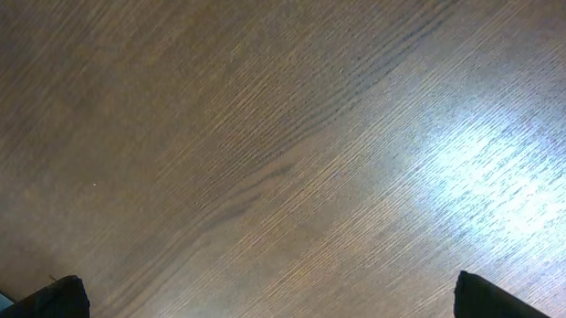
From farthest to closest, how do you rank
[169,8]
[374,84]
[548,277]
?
[548,277] > [374,84] > [169,8]

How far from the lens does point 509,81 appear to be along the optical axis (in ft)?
0.968

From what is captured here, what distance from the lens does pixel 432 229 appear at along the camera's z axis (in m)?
0.322

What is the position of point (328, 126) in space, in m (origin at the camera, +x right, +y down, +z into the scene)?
(0.036, -0.026, 0.293)

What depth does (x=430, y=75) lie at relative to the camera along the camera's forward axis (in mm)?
290

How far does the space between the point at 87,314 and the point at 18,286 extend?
0.296 metres

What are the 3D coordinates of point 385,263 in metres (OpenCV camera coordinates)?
(0.091, 0.094, 0.327)

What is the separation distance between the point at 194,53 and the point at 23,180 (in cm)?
18.0

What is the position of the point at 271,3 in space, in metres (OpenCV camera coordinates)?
(-0.009, -0.115, 0.268)

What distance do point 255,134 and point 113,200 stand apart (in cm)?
13.4

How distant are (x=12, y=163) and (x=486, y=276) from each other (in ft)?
1.402

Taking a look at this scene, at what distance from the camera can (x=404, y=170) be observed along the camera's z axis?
1.007 feet

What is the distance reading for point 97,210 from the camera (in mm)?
296

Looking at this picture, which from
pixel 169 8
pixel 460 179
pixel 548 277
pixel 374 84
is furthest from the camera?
pixel 548 277

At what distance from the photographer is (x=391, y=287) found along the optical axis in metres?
0.334

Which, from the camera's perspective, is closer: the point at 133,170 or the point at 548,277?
the point at 133,170

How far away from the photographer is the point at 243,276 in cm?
32.1

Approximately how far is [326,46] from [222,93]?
0.287 ft

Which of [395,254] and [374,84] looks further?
[395,254]

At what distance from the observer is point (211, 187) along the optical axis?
0.979 feet

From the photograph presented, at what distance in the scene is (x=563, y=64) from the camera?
295 millimetres

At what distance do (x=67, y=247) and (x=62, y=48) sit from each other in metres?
0.170
